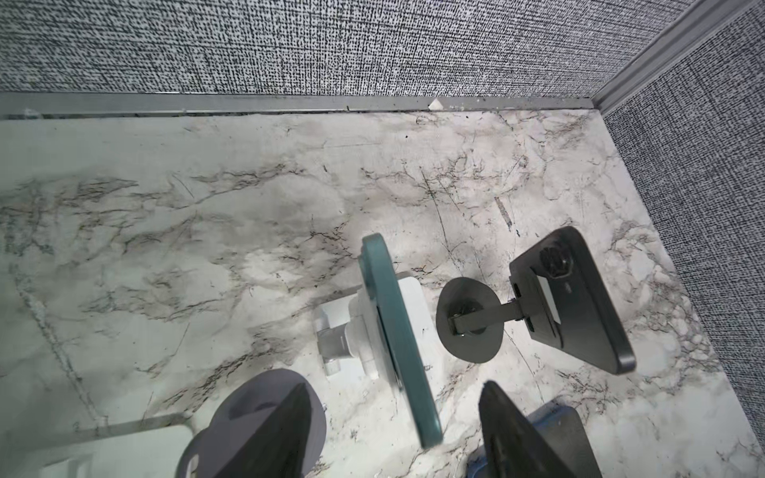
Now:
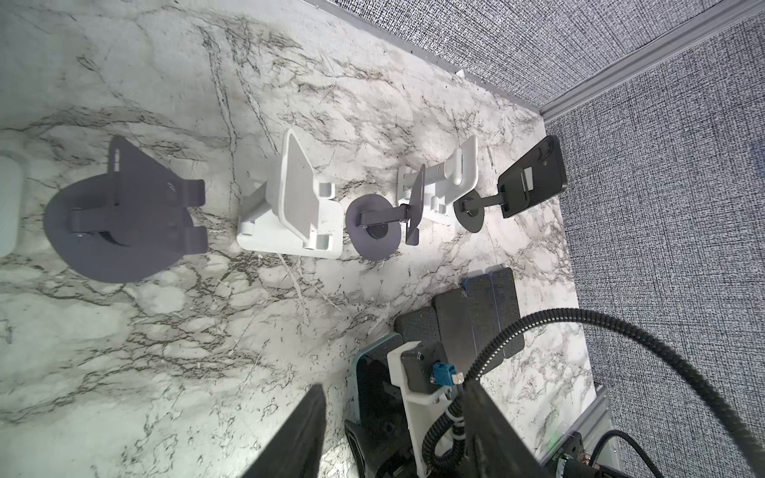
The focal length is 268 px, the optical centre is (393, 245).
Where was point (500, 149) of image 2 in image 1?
[522, 193]
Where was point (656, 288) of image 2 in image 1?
out of view
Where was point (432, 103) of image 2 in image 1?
[380, 173]
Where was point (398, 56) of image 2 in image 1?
[314, 127]
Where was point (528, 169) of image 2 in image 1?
[543, 279]
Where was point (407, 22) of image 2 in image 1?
[326, 73]
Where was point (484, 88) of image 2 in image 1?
[480, 109]
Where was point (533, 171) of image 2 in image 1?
[550, 288]
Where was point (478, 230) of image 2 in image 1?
[493, 354]
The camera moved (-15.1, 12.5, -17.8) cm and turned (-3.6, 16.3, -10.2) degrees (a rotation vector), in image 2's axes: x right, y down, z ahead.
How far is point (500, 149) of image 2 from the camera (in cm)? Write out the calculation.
In image 1: (522, 193)
Lens distortion: small
Without the rotation = (522, 193) rotated by (3.6, -16.3, 10.2) degrees = (446, 196)
Parallax in x = 446 - 500 = -54 px
Pixels from centre = 446 - 393 = 53 px
Depth = (focal length * move right - pixels from centre * move ahead) / parallax = (268 * (-15.1) - 53 * (-17.8)) / (-54) = (-4046.8 - (-943.4)) / (-54) = -3103.4 / (-54) = 57.5 cm
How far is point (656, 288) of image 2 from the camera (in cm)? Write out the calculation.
In image 1: out of view, so can't triangulate
Estimated depth: about 62.7 cm
